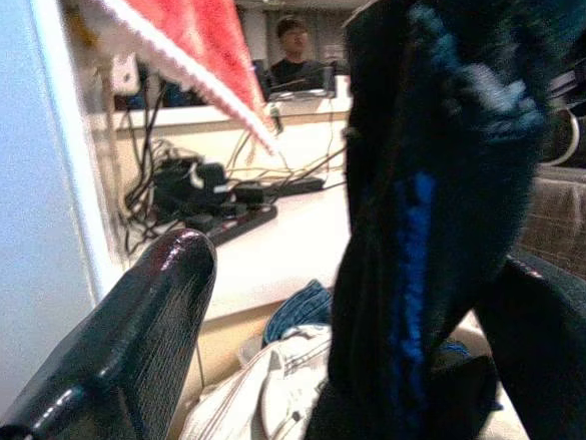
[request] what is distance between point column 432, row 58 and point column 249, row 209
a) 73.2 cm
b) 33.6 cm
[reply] a) 73.2 cm
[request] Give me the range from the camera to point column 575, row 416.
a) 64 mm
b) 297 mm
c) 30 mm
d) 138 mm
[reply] a) 64 mm
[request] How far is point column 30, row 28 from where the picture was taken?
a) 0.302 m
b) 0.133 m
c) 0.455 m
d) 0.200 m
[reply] d) 0.200 m
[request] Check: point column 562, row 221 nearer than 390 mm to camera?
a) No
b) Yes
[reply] a) No
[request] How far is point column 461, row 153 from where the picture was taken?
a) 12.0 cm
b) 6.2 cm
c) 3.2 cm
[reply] b) 6.2 cm
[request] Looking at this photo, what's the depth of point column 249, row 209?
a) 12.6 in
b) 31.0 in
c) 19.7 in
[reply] b) 31.0 in
